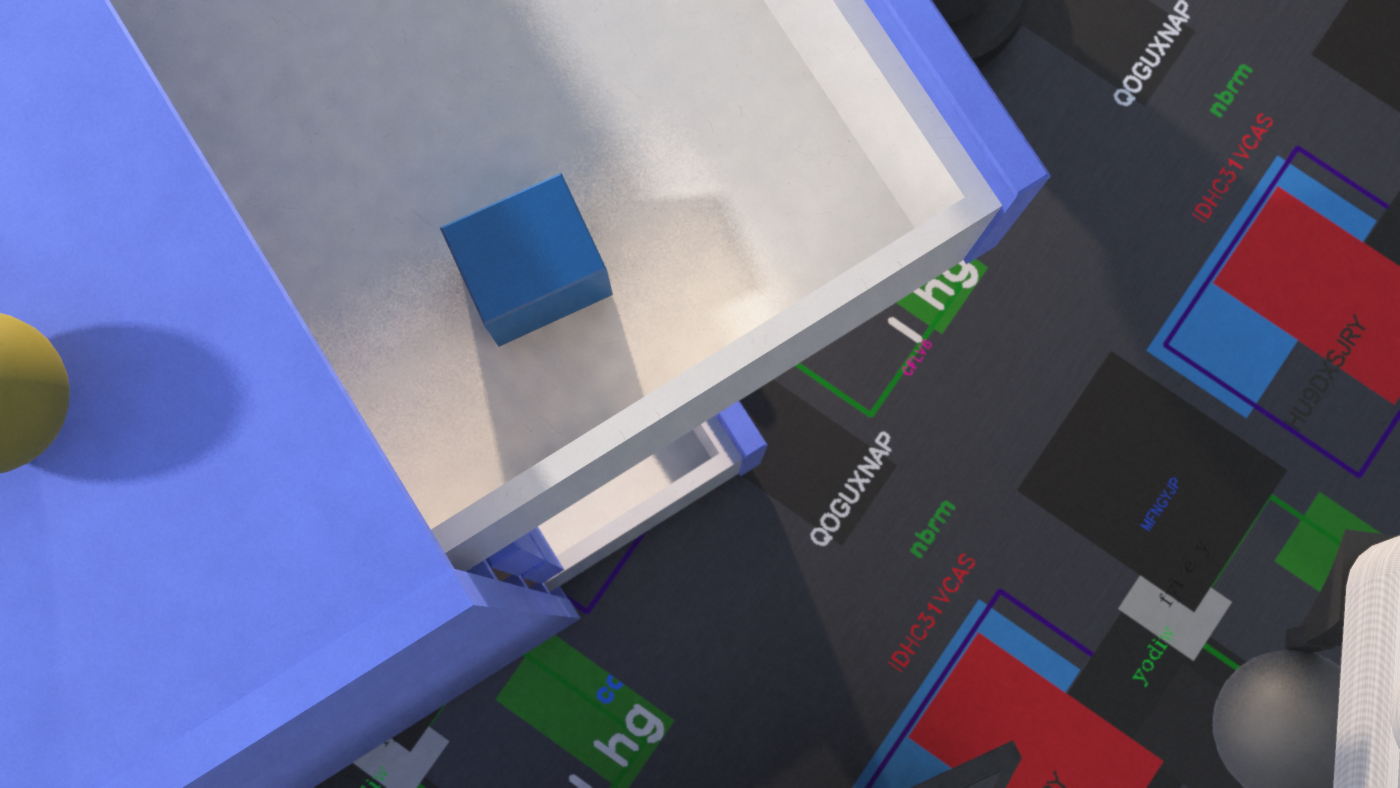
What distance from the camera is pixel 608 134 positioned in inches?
22.44

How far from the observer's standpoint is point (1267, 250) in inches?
35.62

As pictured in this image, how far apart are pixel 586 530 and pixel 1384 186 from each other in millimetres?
473

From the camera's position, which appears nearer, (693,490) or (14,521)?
(14,521)

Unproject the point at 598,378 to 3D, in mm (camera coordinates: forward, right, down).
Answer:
(558, -34, -5)

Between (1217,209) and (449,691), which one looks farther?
(1217,209)

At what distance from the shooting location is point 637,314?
1.841ft

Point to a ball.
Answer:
(1280,721)

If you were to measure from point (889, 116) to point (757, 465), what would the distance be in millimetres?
374

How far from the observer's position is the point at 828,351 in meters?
0.896

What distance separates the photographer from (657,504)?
79.5cm

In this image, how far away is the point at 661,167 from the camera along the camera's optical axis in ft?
1.865

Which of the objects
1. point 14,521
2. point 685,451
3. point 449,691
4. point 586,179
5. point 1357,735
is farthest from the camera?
point 685,451

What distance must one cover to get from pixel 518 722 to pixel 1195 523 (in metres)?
0.372

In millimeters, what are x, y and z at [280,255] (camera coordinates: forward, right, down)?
(564, -142, -47)

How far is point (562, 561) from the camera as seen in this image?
31.15 inches

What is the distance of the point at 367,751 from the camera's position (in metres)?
0.845

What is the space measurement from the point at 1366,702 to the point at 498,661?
0.422m
